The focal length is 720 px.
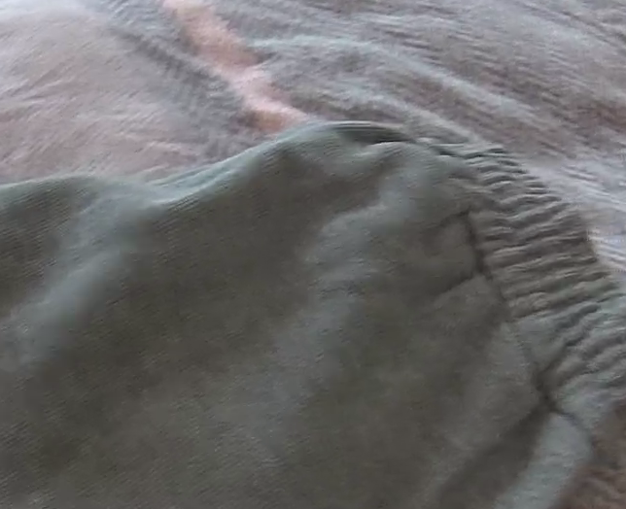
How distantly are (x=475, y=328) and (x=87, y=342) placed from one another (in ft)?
0.40

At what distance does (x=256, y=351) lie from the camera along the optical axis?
22.1 cm

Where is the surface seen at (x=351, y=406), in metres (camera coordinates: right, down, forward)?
(0.012, 0.045, 0.212)

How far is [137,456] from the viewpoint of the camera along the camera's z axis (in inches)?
8.46

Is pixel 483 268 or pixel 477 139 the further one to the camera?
pixel 477 139

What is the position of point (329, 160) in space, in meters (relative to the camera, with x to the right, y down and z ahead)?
(0.006, -0.031, 0.241)

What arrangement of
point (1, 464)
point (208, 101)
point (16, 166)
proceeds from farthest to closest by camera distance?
point (208, 101) > point (16, 166) > point (1, 464)

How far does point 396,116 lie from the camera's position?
0.37 m

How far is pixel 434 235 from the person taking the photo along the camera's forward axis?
0.23 m

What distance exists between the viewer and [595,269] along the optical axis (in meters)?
0.24

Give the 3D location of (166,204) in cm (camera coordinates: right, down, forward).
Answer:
(-4.6, -1.7, 23.0)

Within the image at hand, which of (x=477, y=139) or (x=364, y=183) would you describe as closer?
(x=364, y=183)

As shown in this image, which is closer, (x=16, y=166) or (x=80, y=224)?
(x=80, y=224)

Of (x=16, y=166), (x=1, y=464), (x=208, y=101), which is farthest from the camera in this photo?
(x=208, y=101)

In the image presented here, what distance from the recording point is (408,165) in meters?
0.24

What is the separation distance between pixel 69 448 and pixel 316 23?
30.4 cm

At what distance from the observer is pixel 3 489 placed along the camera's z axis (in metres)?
0.21

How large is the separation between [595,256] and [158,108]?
0.21 m

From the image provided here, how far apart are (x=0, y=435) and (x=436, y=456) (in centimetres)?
14.1

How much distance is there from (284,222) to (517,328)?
0.266 ft

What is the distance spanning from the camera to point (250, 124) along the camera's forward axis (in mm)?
354

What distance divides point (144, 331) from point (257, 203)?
0.05 meters

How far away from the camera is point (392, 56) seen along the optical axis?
0.41 m
